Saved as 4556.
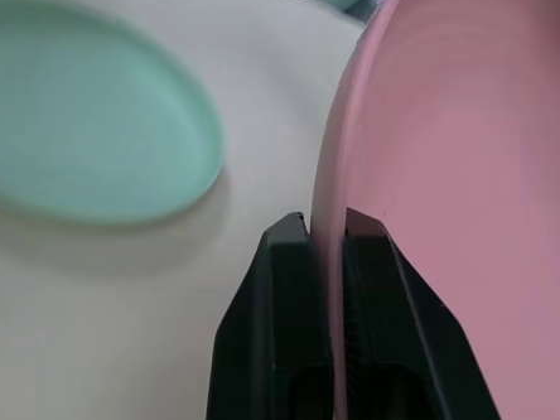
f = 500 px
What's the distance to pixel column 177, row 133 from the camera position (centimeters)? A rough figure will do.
about 34 centimetres
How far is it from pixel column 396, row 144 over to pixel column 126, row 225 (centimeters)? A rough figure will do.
about 18 centimetres
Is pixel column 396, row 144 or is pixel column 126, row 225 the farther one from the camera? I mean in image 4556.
pixel column 126, row 225
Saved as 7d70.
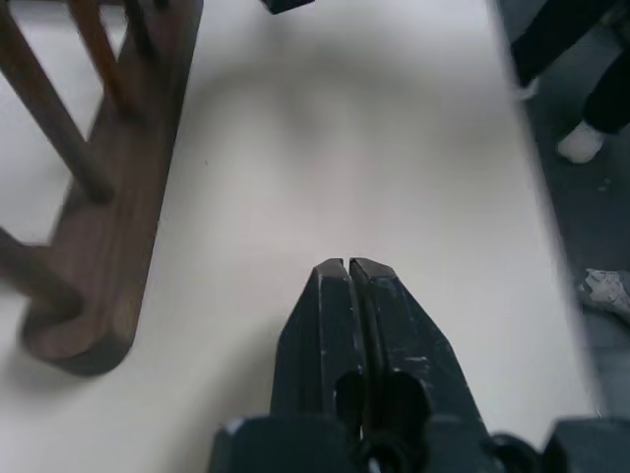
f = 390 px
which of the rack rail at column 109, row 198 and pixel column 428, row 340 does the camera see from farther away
the rack rail at column 109, row 198
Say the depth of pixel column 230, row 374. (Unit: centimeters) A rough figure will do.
about 11 centimetres
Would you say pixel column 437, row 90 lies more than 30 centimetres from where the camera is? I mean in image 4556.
no
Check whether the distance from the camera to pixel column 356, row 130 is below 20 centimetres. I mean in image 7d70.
yes
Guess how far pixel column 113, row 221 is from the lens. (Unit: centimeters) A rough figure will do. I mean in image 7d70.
about 12 centimetres
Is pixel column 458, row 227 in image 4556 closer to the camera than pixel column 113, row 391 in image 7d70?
no
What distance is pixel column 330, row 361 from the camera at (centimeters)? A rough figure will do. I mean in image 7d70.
about 6 centimetres
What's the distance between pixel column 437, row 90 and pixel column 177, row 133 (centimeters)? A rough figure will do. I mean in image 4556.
about 22 centimetres
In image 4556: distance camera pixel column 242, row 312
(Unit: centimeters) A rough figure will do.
about 7 centimetres
